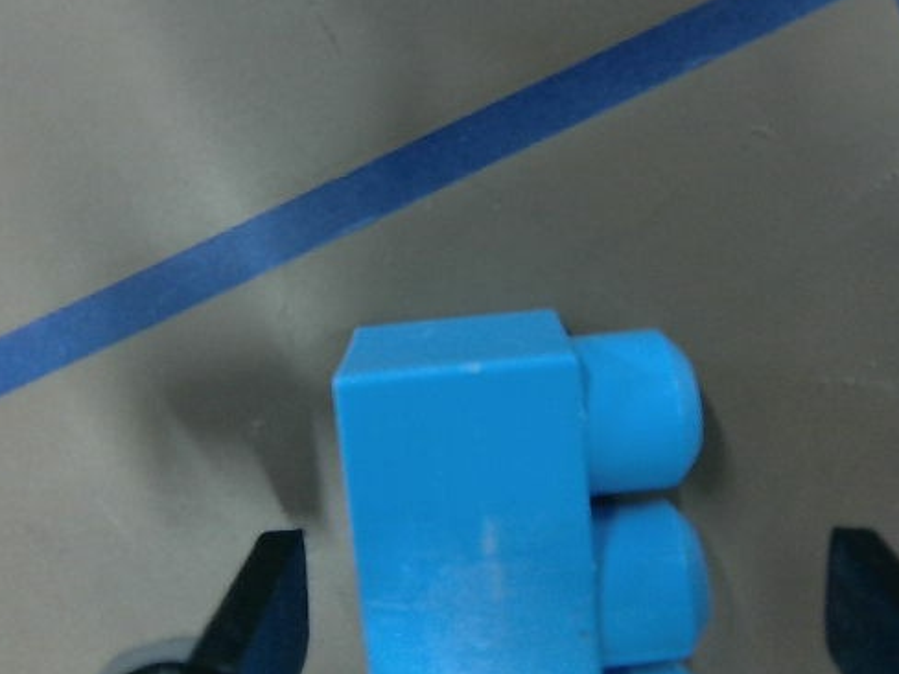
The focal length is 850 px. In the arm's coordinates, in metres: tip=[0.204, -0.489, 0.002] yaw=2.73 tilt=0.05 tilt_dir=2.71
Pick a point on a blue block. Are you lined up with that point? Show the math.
Blue block: pixel (463, 494)
Where the gripper would land: (572, 545)
Gap right in the picture ~ -0.019 m
Gap up in the picture ~ 0.022 m
Picture right, in the arm's axes = (cos(yaw), sin(yaw)) = (cos(2.73), sin(2.73)) = (-0.916, 0.400)
Picture up, in the arm's axes = (-sin(yaw), cos(yaw)) = (-0.400, -0.916)
Move = gap right * picture right + gap up * picture up = -0.019 * (-0.916, 0.400) + 0.022 * (-0.400, -0.916) = (0.009, -0.028) m
Target = tip + move = (0.204, -0.489) + (0.009, -0.028) = (0.213, -0.517) m
Distance to move = sqrt(0.009**2 + (-0.028)**2) = 0.029 m
Lined up (within 0.02 m)? 0.029 >= 0.02, so no
